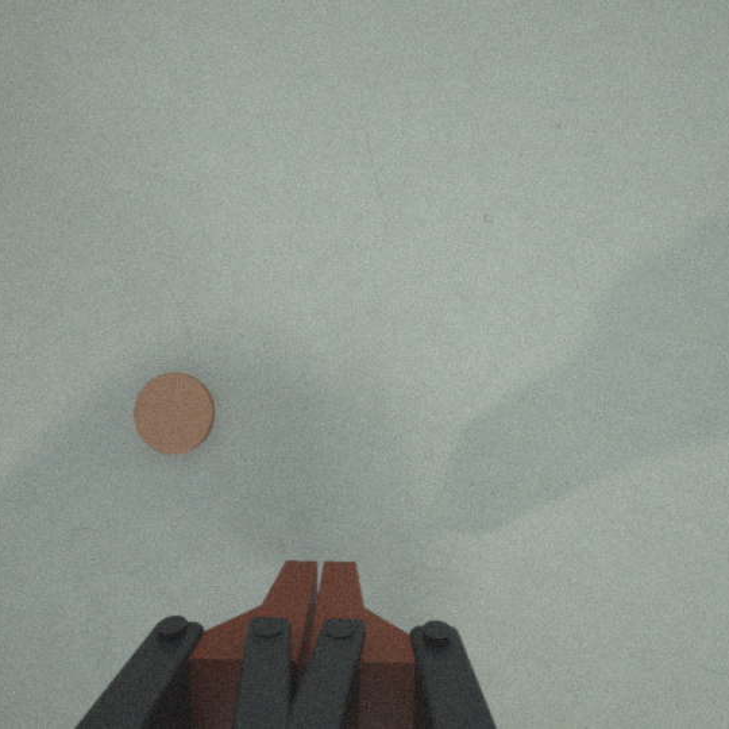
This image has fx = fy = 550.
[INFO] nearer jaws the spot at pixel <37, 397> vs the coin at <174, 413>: the coin at <174, 413>
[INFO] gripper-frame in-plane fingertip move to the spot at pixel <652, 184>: right by 0.08 m / up by 0.09 m
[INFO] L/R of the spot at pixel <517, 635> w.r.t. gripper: right
